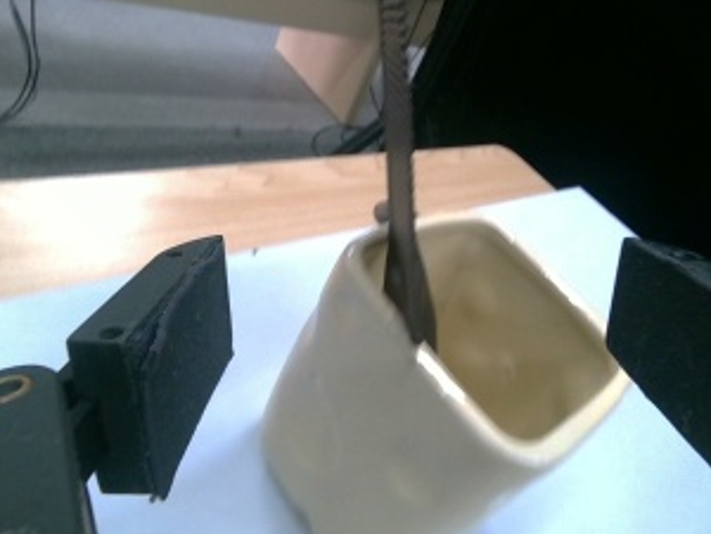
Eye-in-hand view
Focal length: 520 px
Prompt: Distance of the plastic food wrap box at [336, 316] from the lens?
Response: Can't see any plastic food wrap box.

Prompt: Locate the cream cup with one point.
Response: [434, 414]

